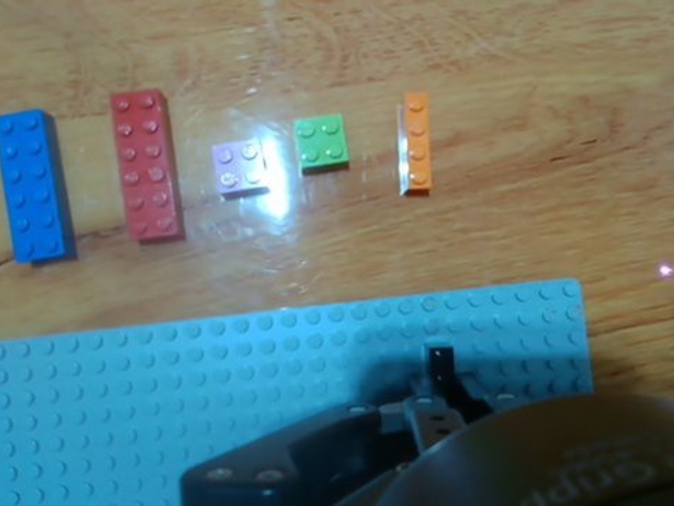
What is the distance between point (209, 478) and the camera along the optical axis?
0.11m

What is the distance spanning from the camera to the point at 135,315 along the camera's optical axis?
0.22 metres

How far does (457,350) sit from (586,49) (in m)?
0.11

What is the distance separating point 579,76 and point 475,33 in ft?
0.13

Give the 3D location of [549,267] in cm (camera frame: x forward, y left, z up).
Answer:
(22.0, -7.4, -0.5)

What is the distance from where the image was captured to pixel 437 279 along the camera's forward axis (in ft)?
0.72

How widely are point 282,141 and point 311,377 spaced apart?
8.1 centimetres

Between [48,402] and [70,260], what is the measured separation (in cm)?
4.7

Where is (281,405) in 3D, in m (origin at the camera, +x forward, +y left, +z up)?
(0.213, 0.019, -0.051)

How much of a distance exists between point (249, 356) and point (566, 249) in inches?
4.53

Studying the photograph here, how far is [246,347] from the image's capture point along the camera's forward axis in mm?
213

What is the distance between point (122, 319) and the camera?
0.22 meters

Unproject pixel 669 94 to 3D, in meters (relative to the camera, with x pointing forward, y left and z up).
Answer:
(0.223, -0.116, 0.055)

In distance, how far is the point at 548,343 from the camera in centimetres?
21.1

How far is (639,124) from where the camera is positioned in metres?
0.22

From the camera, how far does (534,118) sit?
22.2cm

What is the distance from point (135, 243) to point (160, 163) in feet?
0.10

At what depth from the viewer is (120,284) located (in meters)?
0.22
